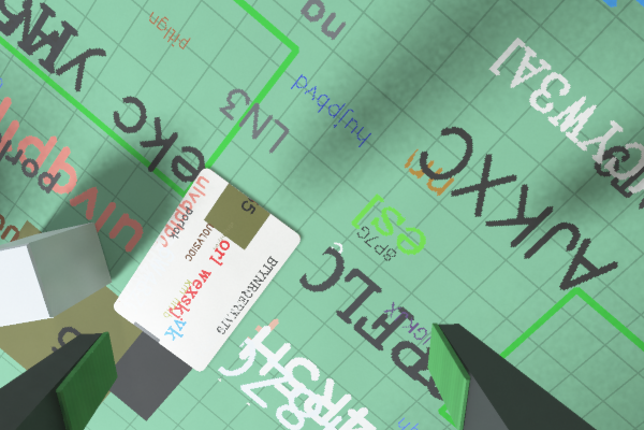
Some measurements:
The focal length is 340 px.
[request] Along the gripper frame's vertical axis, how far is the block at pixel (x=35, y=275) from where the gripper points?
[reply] Estimate: 16 mm up.
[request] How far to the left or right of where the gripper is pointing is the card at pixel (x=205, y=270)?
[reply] About 35 mm to the left, I think.
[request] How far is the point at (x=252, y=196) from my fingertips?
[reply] I'd put it at 65 mm.
